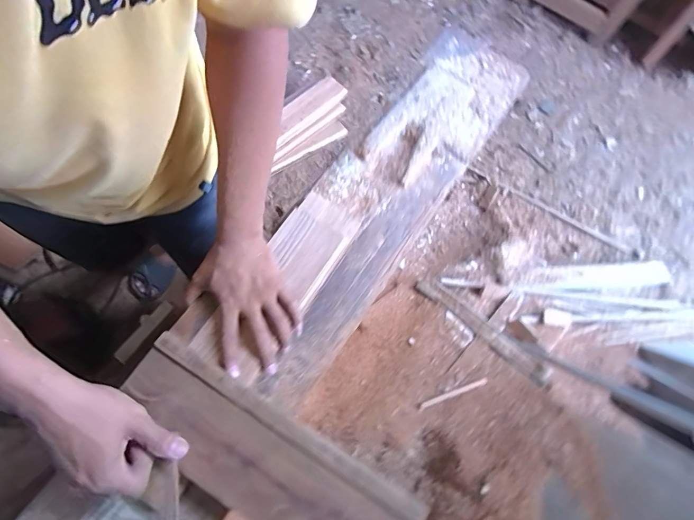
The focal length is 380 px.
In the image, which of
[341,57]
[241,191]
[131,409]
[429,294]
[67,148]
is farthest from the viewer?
[341,57]

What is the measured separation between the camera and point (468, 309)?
3.495ft

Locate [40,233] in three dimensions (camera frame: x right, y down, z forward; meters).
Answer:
(-0.533, -0.046, 0.654)

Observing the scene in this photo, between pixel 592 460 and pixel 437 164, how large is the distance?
2.232ft

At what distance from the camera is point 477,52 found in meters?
0.78

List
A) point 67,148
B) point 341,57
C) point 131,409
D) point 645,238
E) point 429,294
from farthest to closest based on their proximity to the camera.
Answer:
point 341,57, point 645,238, point 429,294, point 131,409, point 67,148

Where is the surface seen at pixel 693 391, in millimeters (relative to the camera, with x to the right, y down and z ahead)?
(879, 333, 952)

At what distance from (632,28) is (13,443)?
8.651 feet

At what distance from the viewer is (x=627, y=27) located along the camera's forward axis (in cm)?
160.7

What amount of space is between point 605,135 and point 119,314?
1.90 meters

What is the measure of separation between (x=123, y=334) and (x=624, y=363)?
1471 millimetres

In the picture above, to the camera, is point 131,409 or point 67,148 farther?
point 131,409

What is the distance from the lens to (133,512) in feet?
1.50

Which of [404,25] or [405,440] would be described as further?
[404,25]

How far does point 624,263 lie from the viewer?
1286 mm

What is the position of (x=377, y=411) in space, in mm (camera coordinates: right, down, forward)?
(77, 375, 930)

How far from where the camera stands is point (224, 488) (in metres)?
0.44

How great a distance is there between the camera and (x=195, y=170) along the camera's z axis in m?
0.52

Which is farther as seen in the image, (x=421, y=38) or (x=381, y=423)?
(x=421, y=38)

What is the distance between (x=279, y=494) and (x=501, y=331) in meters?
0.79

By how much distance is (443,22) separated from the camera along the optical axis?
1.70m

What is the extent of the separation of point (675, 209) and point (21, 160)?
191.0 centimetres

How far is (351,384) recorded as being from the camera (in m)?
0.99
